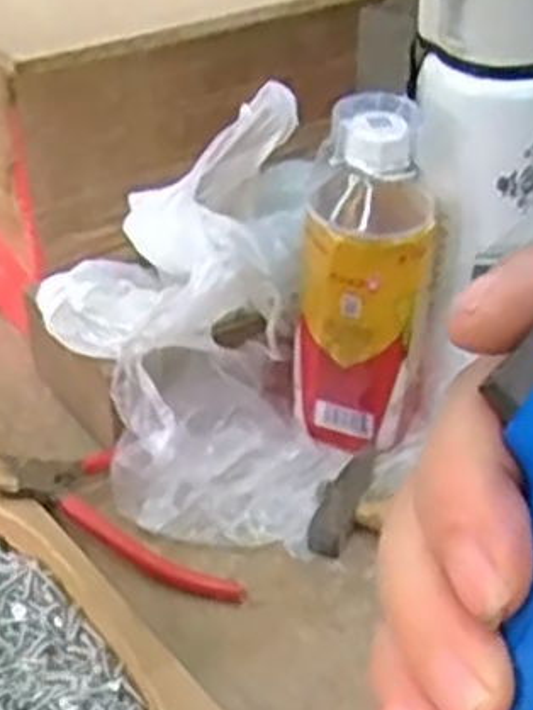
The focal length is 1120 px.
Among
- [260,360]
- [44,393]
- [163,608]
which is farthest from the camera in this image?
[44,393]

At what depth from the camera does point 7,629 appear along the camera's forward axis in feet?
1.531

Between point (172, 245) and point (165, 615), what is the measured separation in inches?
7.46

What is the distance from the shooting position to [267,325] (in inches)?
23.71

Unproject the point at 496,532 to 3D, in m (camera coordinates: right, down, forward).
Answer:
(0.033, 0.026, 0.159)

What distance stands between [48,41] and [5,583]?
245 mm

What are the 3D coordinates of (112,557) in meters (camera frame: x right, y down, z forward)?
(-0.075, 0.100, 0.550)

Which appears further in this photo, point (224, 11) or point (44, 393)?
point (44, 393)

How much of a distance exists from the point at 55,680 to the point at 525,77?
0.338 m

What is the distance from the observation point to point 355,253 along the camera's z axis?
54.7cm

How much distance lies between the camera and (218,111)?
645 millimetres

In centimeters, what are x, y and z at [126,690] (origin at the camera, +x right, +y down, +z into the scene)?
(-5.4, 13.0, 43.1)

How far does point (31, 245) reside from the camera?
0.637 metres

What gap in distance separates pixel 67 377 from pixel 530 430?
523mm

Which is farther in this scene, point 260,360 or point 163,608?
point 260,360

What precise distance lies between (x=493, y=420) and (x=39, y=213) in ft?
1.592

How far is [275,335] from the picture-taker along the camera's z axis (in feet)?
2.020

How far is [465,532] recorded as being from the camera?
161 millimetres

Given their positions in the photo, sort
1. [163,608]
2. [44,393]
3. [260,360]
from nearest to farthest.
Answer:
[163,608], [260,360], [44,393]

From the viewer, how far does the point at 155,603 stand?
1.739 ft

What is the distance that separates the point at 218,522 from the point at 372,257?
153mm

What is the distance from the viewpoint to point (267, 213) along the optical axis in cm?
64.9

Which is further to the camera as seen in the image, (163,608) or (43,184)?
(43,184)
